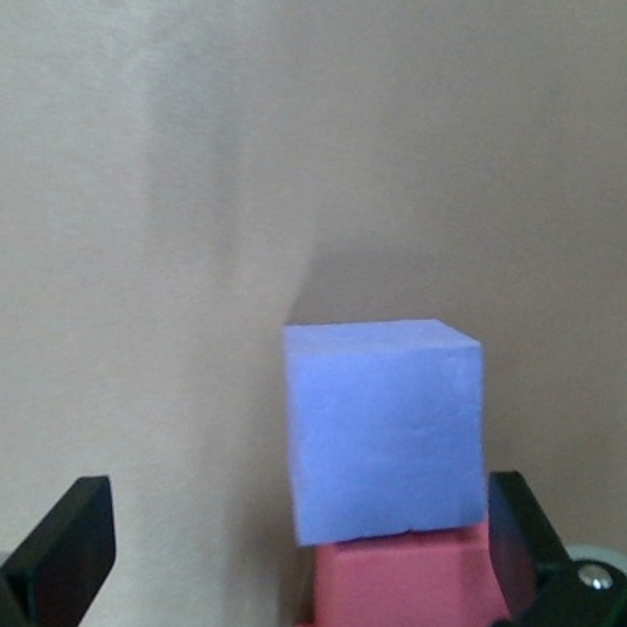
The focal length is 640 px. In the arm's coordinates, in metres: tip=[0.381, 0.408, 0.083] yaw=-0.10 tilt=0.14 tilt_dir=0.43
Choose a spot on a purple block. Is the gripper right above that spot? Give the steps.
Purple block: pixel (385, 395)
Where the gripper would land: (294, 440)
Error right in the picture: about 0.029 m
Error up in the picture: about 0.012 m
Picture right, in the arm's axes = (cos(yaw), sin(yaw)) = (cos(-0.10), sin(-0.10)) = (0.995, -0.100)
Picture up, in the arm's axes = (-sin(yaw), cos(yaw)) = (0.100, 0.995)
Move = error right * picture right + error up * picture up = 0.029 * (0.995, -0.100) + 0.012 * (0.100, 0.995) = (0.030, 0.009) m
Target = tip + move = (0.381, 0.408) + (0.030, 0.009) = (0.411, 0.417) m
Length of the move = sqrt(0.030^2 + 0.009^2) = 0.031 m
Lined up (within 0.02 m)? 0.031 >= 0.02, so no
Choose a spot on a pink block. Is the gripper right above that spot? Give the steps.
Pink block: pixel (418, 584)
Where the gripper would land: (294, 440)
Error right in the picture: about 0.038 m
Error up in the picture: about -0.046 m
Picture right, in the arm's axes = (cos(yaw), sin(yaw)) = (cos(-0.10), sin(-0.10)) = (0.995, -0.100)
Picture up, in the arm's axes = (-sin(yaw), cos(yaw)) = (0.100, 0.995)
Move = error right * picture right + error up * picture up = 0.038 * (0.995, -0.100) + (-0.046) * (0.100, 0.995) = (0.033, -0.050) m
Target = tip + move = (0.381, 0.408) + (0.033, -0.050) = (0.414, 0.358) m
Length of the move = sqrt(0.033^2 + (-0.050)^2) = 0.060 m
Lined up (within 0.02 m)? 0.060 >= 0.02, so no
